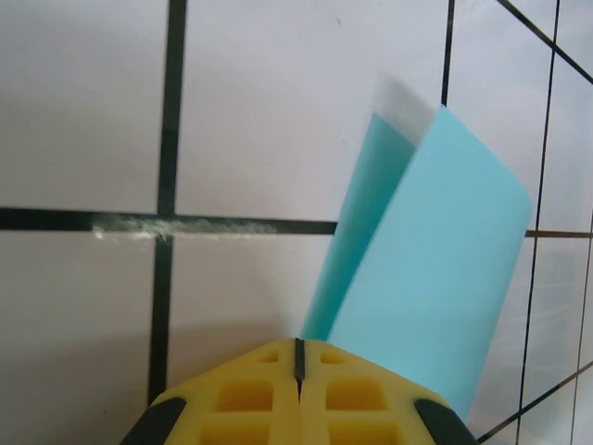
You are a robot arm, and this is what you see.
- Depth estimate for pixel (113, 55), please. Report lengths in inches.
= 2.7
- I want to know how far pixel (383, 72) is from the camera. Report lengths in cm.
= 11.3
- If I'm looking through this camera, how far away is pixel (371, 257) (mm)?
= 116
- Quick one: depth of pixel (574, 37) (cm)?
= 20.8
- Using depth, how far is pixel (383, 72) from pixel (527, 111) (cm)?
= 11.0
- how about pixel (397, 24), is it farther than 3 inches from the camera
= Yes.
